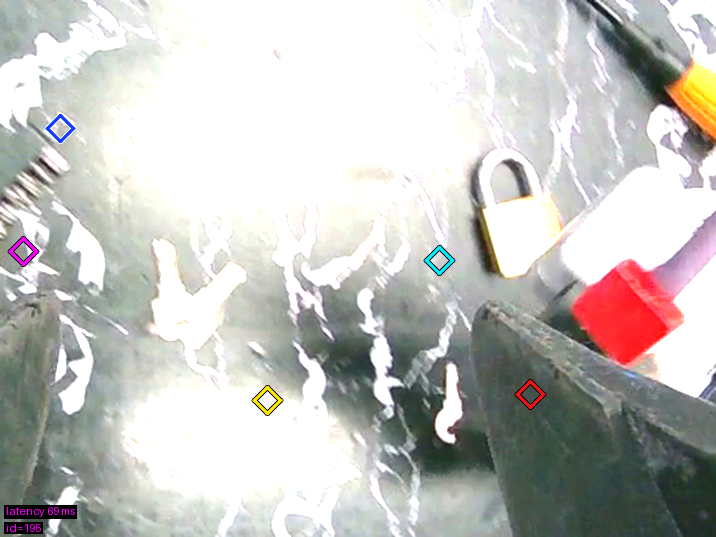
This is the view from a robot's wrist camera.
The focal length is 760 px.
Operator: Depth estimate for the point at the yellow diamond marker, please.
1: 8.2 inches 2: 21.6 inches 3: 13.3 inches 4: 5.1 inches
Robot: 3
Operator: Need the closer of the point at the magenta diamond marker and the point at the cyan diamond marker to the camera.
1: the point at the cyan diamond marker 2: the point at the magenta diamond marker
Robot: 2
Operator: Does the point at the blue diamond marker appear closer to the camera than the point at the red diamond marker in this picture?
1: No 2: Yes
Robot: 1
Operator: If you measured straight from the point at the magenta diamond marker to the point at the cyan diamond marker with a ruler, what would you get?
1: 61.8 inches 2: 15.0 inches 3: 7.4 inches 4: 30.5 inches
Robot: 3
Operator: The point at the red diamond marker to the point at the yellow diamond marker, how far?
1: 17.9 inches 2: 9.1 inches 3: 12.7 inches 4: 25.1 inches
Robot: 2
